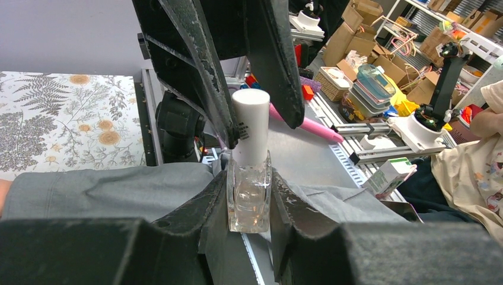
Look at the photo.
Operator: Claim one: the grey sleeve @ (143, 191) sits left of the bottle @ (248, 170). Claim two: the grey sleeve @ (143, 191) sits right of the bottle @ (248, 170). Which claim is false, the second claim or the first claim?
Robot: The second claim
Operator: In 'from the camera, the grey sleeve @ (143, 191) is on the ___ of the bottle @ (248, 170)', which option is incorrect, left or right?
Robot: Right
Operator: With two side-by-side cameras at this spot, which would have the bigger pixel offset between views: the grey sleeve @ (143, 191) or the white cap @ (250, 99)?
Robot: The white cap
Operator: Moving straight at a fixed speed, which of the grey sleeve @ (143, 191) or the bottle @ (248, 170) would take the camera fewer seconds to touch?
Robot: The bottle
